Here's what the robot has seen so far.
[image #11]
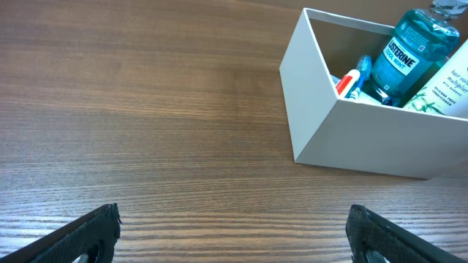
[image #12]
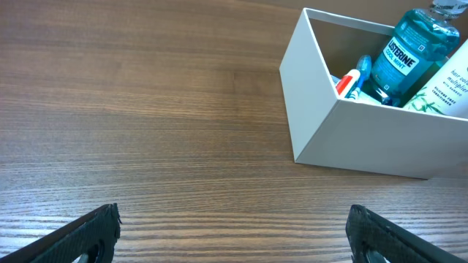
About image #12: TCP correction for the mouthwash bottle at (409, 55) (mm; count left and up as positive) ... (-222, 29)
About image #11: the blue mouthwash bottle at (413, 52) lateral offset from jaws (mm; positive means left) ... -224
